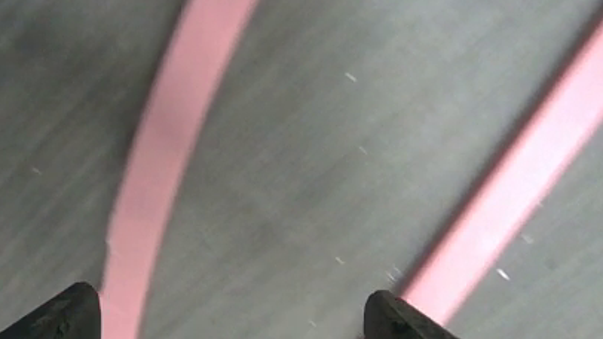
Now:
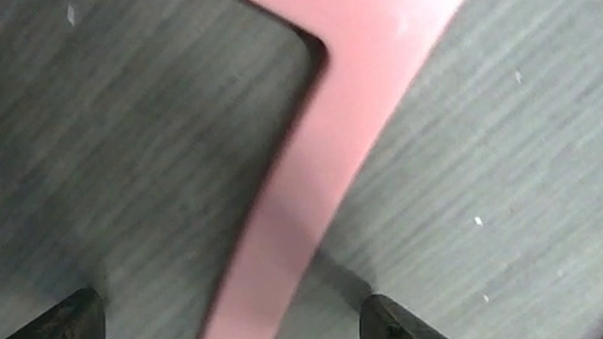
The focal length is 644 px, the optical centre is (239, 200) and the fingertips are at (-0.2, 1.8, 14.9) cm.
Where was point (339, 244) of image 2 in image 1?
[237, 91]
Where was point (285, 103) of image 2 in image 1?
out of view
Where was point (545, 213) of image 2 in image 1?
[406, 76]
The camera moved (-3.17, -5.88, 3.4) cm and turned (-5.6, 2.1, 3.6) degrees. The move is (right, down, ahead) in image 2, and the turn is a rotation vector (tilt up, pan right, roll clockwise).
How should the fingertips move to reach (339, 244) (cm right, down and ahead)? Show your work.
Same point in image 1: (237, 91)
Lens distortion: small
Without the rotation = (237, 91) rotated by (5.6, -2.1, -3.6) degrees = (204, 26)
Shift in y = 26 - 244 = -218 px
Pixels from centre = 26 - 200 = -174 px
Depth = (focal length * move down - pixels from centre * move ahead) / shift = (644 * (-5.88) - (-174) * 3.4) / (-218) = (-3786.72 - (-591.6)) / (-218) = -3195.12 / (-218) = 14.7 cm
Right of the camera = (x - centre x) * depth / focal length = (339 - 239) * 14.7 / 644 = 2.3 cm
Down from the camera = (y - centre y) * depth / focal length = (244 - 200) * 14.7 / 644 = 1.0 cm
From the fingertips = (right, down, depth) - fingertips = (2.3, 1.0, 14.7) - (-0.2, 1.8, 14.9) = (2.5, -0.8, -0.2) cm
If I closed now, would that point be between the fingertips? maybe
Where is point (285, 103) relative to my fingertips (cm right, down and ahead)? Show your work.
Same point in image 1: out of view, so can't triangulate
Depth by eye ~ 13.1 cm
Right of the camera = (x - centre x) * depth / focal length = (285 - 239) * 13.1 / 644 = 0.9 cm
Down from the camera = (y - centre y) * depth / focal length = (103 - 200) * 13.1 / 644 = -2.0 cm
From the fingertips = (right, down, depth) - fingertips = (0.9, -2.0, 13.1) - (-0.2, 1.8, 14.9) = (1.1, -3.8, -1.8) cm
If I closed now, would that point be between the fingertips? no
